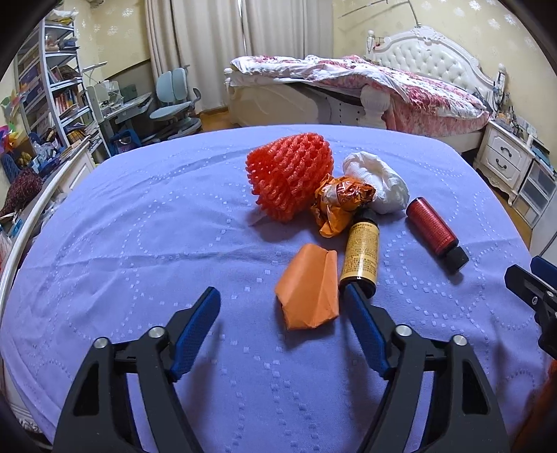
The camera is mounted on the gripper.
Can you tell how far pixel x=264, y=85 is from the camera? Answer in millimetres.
1048

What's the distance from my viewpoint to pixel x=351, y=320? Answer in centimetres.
10.3

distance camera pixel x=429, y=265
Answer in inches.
5.4

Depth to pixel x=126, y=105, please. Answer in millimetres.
1278

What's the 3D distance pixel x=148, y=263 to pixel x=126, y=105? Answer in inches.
81.3

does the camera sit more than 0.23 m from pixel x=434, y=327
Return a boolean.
False

